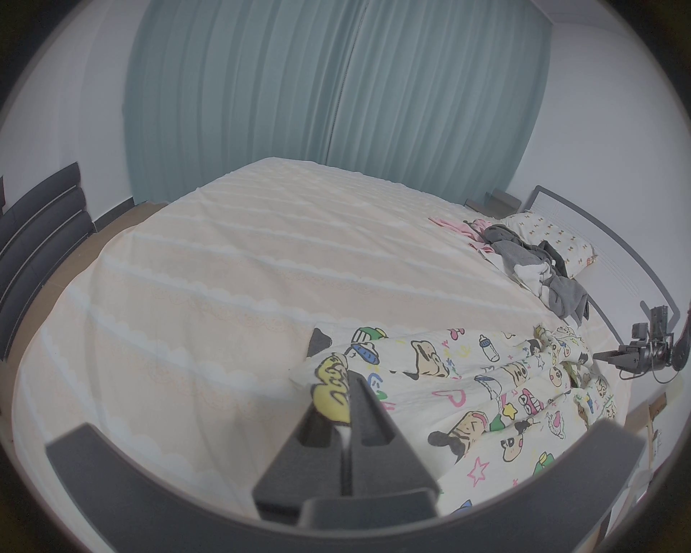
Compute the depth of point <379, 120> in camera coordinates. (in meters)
0.994 meters

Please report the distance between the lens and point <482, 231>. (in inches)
22.0 inches

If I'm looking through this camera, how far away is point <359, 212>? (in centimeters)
44.2 centimeters

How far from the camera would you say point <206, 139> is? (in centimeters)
91.5 centimeters

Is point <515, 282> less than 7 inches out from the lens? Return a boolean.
False

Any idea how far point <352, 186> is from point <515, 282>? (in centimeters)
62.0 centimeters

